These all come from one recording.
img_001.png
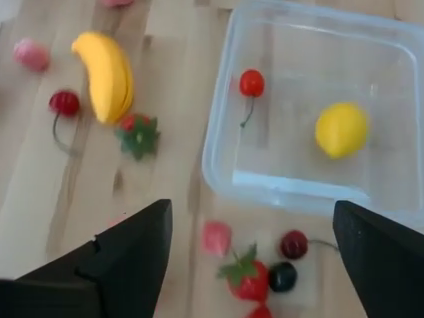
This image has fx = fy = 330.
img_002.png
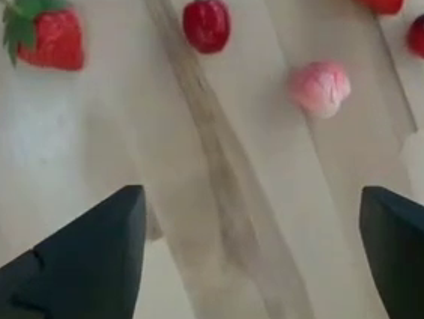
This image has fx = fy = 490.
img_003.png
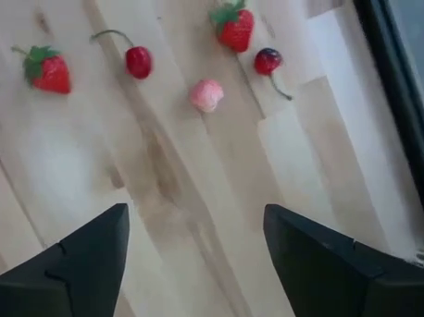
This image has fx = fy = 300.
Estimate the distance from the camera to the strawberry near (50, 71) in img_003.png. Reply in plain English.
It's about 0.227m away.
